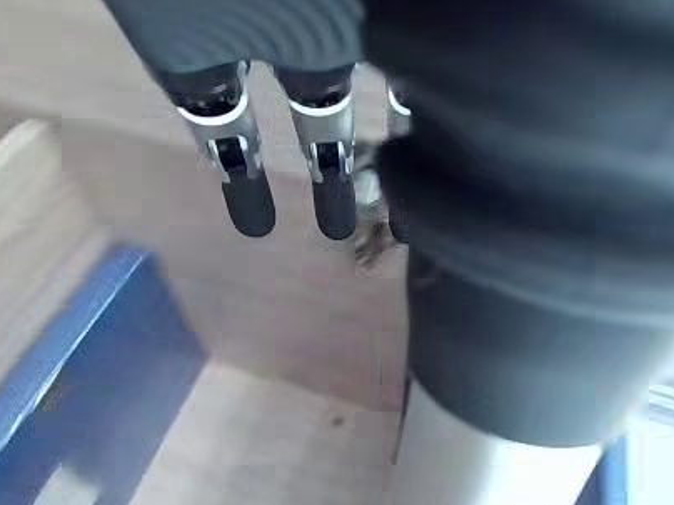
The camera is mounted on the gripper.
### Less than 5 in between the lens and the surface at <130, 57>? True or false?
False.

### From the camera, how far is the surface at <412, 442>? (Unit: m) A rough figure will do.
Around 0.09 m.

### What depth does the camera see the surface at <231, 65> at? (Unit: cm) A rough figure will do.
Around 11 cm.

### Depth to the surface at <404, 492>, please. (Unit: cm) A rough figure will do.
Around 10 cm.

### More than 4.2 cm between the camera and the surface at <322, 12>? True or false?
True.

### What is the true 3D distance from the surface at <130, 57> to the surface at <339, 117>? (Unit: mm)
Around 227 mm.

